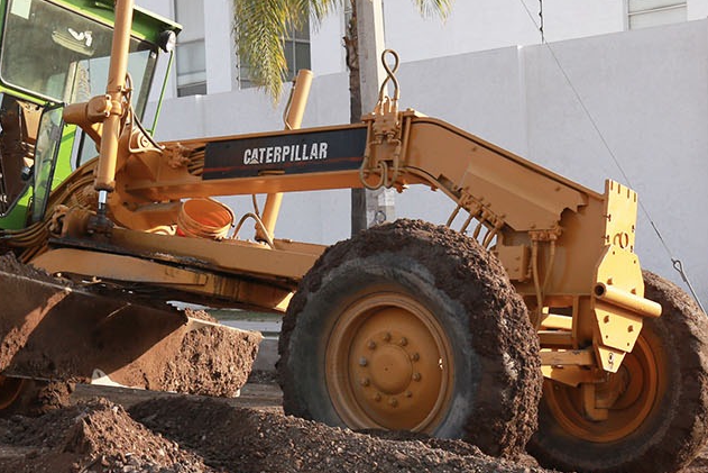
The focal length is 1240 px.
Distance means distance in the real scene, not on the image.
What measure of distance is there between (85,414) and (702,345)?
3.11 metres

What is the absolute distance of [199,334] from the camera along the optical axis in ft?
25.8

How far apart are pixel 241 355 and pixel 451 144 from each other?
9.08 feet

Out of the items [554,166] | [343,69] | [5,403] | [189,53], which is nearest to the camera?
[5,403]

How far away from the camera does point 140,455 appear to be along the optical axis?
14.8ft

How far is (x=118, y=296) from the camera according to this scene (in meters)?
7.09

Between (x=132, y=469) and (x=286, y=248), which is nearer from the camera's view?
(x=132, y=469)

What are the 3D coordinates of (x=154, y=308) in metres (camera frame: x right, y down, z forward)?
(-1.20, 0.43, 7.37)

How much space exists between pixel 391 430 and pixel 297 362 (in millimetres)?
560

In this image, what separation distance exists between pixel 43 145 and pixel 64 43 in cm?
71

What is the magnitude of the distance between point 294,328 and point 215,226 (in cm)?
198

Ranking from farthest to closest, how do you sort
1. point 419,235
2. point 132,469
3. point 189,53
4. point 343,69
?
point 189,53, point 343,69, point 419,235, point 132,469

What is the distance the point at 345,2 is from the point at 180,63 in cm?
1407

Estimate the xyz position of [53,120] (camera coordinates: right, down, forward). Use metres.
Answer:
(-1.95, -0.75, 7.92)

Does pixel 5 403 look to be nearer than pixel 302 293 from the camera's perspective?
No

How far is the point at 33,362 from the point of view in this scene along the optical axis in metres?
6.80

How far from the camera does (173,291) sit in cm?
705

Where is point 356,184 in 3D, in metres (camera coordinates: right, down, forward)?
(0.01, -0.26, 6.37)

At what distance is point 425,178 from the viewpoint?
20.1 feet

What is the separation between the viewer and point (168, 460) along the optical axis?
15.2 feet

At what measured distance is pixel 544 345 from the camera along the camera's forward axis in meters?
6.12

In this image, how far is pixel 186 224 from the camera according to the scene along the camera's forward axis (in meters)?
7.37
